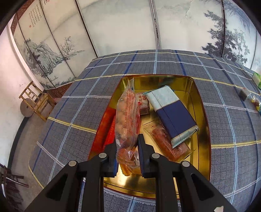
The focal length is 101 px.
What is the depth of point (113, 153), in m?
0.08
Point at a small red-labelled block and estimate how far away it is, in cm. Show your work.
Pixel: (143, 104)
Opposite edges: (140, 92), (146, 114)
Apparent size = √((146 − 140)² + (114 − 92)²) = 23 px
Actual size ≈ 5.1 cm
Distance = focal length × actual size ÷ apparent size = 101 × 5.1 ÷ 23 = 22.4 cm
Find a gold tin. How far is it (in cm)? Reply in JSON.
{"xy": [202, 114], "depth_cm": 14.2}
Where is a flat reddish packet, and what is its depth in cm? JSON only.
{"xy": [168, 143], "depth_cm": 15.0}
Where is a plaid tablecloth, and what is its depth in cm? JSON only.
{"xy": [65, 114], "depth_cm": 28.3}
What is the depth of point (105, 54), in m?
0.70
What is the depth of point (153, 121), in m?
0.21
